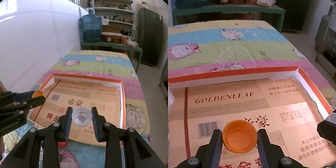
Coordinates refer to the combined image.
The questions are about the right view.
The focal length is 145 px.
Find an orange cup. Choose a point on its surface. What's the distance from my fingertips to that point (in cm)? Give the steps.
Where the fingertips would meet: at (240, 133), depth: about 13.1 cm
Orange cup: at (240, 139), depth: about 12.0 cm
Forward = object depth - fingertip depth = 12.0 - 13.1 = -1.1 cm
Right of the fingertips: about 0.0 cm
Down from the fingertips: about 0.2 cm
Straight-line distance = sqrt(forward^2 + right^2 + down^2) = sqrt((-1.1)^2 + 0.0^2 + 0.2^2) = 1.1 cm
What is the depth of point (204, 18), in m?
1.46
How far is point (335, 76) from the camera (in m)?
1.21
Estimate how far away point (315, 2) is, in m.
1.71
